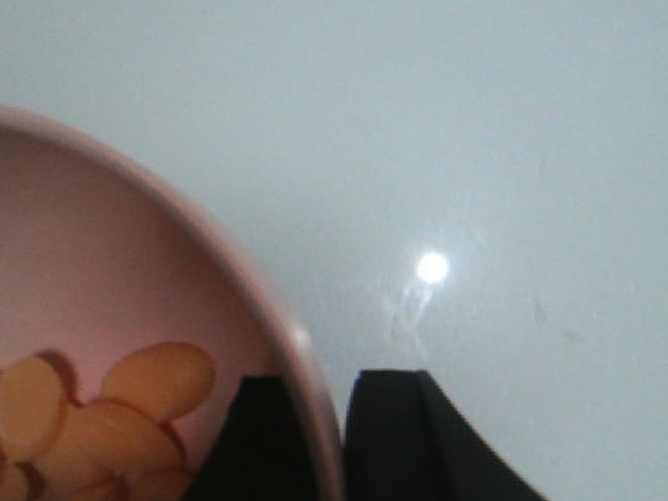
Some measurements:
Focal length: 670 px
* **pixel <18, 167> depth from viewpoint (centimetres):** 12.6
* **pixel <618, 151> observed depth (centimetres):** 40.6
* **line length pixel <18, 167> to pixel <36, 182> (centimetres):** 0.4
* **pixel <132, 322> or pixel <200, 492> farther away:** pixel <132, 322>
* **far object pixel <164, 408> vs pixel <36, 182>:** pixel <164, 408>
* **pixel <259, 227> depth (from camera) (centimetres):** 39.2
